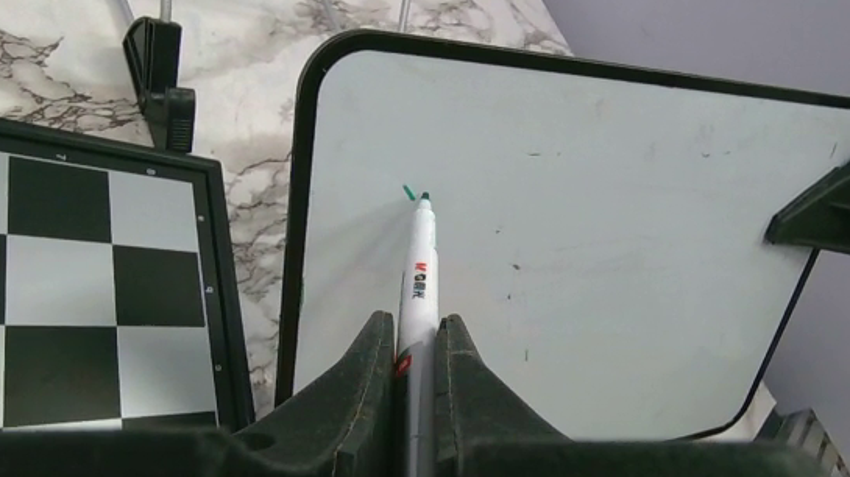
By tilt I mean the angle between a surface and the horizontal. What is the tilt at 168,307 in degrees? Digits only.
2
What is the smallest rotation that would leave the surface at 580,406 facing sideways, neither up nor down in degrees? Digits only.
36
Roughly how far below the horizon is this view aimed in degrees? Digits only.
39
